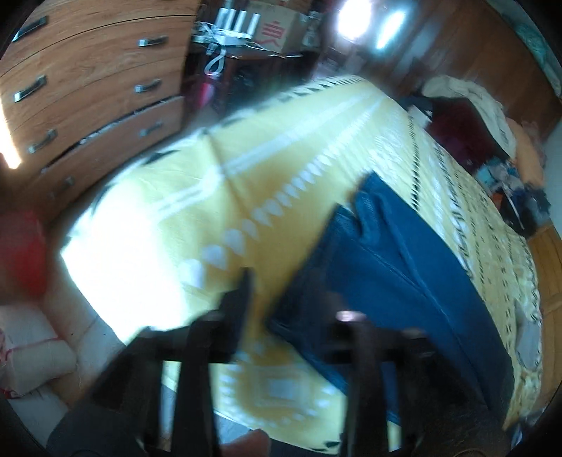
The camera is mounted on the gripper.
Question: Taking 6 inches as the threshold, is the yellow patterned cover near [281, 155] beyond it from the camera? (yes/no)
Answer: yes

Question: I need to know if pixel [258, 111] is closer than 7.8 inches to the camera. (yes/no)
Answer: no

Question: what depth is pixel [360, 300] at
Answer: I'd say 7.2 inches.

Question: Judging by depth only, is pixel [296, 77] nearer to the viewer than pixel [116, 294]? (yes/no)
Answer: no

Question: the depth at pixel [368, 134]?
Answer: Looks like 18.2 inches.

